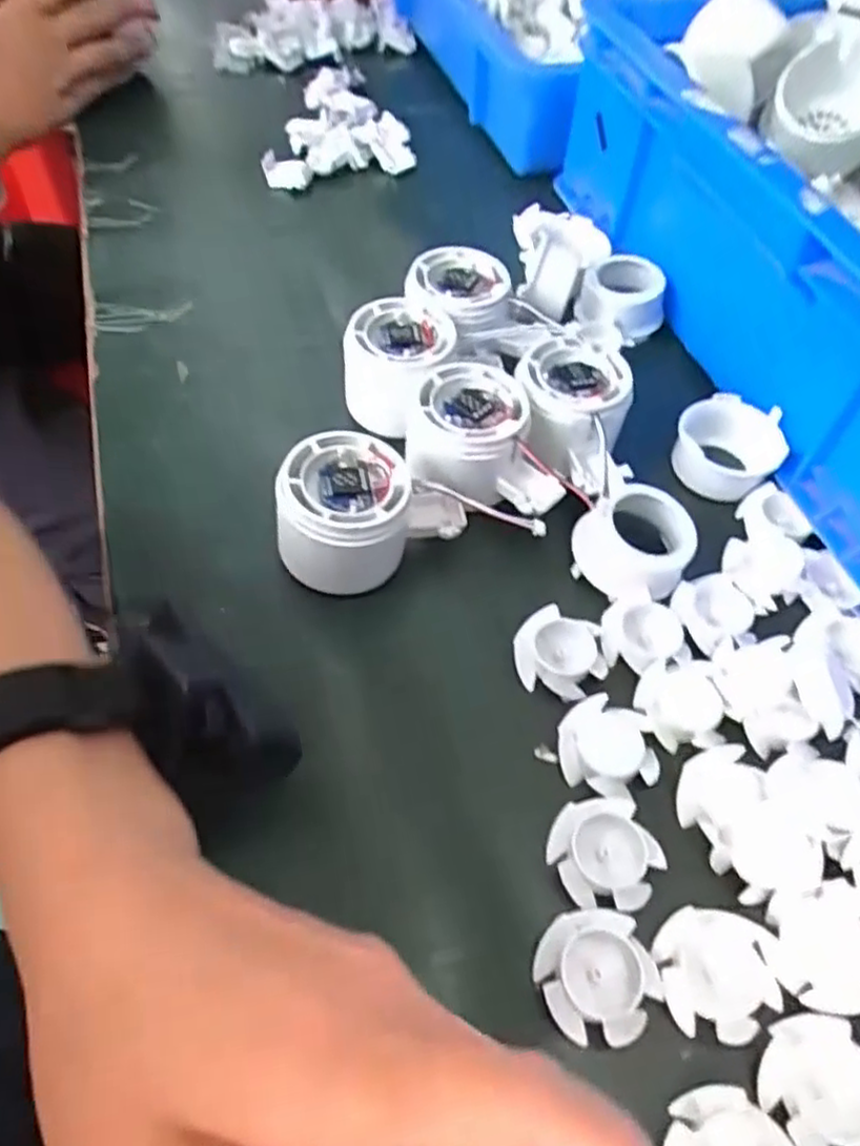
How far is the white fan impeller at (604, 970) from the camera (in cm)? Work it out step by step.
Opposite edges: (609, 909), (609, 1046)
Actual size ≈ 4.7 cm
Apparent size = 1046 - 909 = 137 px
Focal length ≈ 750 px
Depth = focal length · actual size / apparent size = 750 · 4.7 / 137 = 25.7 cm
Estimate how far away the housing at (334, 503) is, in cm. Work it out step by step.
Opposite edges: (343, 430), (342, 597)
Actual size ≈ 7.4 cm
Apparent size = √((343 - 342)² + (597 - 430)²) = 167 px
Depth = focal length · actual size / apparent size = 750 · 7.4 / 167 = 33.2 cm
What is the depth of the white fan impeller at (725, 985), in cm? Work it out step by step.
Opposite edges: (724, 910), (725, 1045)
Actual size ≈ 4.7 cm
Apparent size = √((725 - 724)² + (1045 - 910)²) = 135 px
Depth = focal length · actual size / apparent size = 750 · 4.7 / 135 = 26.1 cm
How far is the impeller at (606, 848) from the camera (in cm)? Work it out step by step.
Opposite edges: (545, 858), (666, 859)
Actual size ≈ 4.5 cm
Apparent size = √((666 - 545)² + (859 - 858)²) = 121 px
Depth = focal length · actual size / apparent size = 750 · 4.5 / 121 = 27.9 cm
